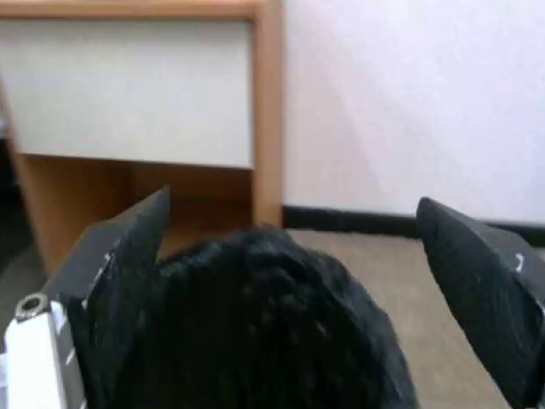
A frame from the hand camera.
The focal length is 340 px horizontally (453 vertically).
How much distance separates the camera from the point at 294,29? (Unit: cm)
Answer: 70.8 cm.
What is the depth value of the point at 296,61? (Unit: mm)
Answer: 730 mm.
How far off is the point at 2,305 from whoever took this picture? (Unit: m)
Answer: 0.680 m.
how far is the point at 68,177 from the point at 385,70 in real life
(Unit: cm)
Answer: 64.2 cm.
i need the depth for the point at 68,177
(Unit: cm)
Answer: 61.2 cm.
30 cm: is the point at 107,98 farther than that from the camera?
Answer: Yes.
